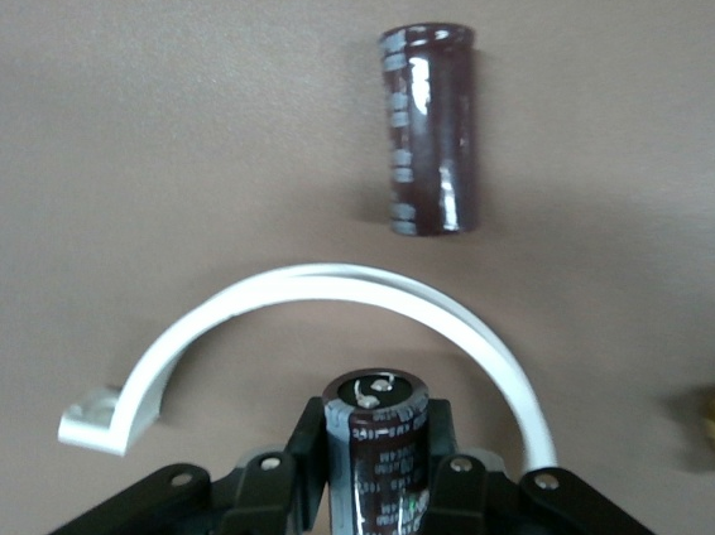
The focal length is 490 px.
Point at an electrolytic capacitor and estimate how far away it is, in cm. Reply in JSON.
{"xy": [427, 70], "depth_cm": 14.1}
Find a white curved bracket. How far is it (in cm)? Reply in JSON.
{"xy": [110, 418], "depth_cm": 17.9}
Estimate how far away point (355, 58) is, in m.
0.166
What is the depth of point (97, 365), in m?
0.194
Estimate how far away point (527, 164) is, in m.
0.171
